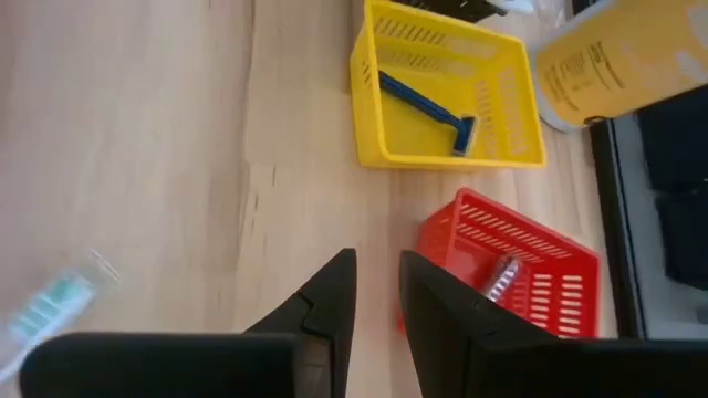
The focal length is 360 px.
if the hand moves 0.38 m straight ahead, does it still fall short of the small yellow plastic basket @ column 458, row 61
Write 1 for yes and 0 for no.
0
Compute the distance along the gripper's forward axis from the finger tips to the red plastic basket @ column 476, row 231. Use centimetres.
16 cm along the approach axis.
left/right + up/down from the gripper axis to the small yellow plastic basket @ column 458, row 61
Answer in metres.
You'd move 0.08 m to the right and 0.06 m up.
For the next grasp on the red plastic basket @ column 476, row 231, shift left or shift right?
Going by the photo, right.
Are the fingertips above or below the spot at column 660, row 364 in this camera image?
The fingertips appear above the spot at column 660, row 364 in the camera image.
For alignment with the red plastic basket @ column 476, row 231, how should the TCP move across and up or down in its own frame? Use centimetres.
The sideways and vertical offset from the gripper's axis to the red plastic basket @ column 476, row 231 is 9 cm to the right and 7 cm down.
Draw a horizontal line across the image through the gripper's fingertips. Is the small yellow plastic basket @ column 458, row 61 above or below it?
The small yellow plastic basket @ column 458, row 61 appears above the gripper's fingertips in the image.
